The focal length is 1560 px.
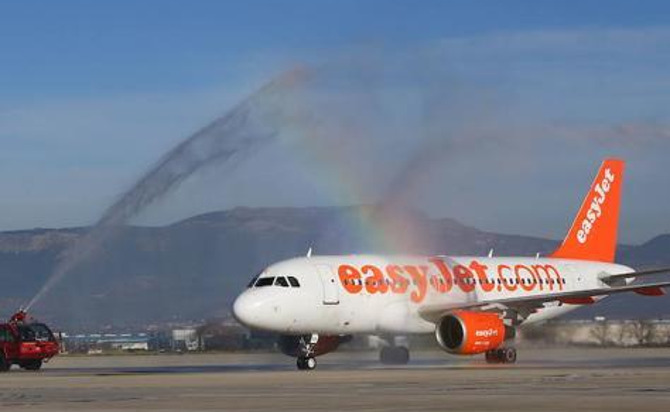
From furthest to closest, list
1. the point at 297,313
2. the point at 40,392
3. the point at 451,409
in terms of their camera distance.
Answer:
the point at 297,313 > the point at 40,392 > the point at 451,409

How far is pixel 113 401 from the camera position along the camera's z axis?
36.7m

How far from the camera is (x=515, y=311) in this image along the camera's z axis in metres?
62.8

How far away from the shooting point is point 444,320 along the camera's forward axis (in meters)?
60.6

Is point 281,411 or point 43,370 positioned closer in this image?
point 281,411

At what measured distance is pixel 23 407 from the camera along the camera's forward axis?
35.0 meters

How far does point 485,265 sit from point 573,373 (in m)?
20.0

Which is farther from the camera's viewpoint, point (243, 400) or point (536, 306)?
point (536, 306)

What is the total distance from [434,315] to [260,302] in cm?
897

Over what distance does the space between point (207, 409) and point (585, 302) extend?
36.9 metres

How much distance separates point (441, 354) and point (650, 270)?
1362 cm

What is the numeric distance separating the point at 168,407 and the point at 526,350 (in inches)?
1836

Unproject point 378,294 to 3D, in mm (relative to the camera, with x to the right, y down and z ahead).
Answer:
(1697, 3477, 61507)

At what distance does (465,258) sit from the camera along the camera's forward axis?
67568 millimetres

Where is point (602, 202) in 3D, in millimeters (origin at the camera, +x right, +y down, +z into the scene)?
(13328, -175, 77510)

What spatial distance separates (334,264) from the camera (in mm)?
60674

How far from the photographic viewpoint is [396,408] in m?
31.2

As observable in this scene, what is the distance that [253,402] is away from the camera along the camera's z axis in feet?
113

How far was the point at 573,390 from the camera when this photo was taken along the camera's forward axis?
36.7m

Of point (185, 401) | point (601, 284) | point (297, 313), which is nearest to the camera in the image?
point (185, 401)

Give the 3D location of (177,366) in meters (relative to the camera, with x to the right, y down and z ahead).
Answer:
(-7.15, 7.28, 71.13)

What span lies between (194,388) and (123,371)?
20.9m

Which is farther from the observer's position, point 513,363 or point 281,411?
point 513,363
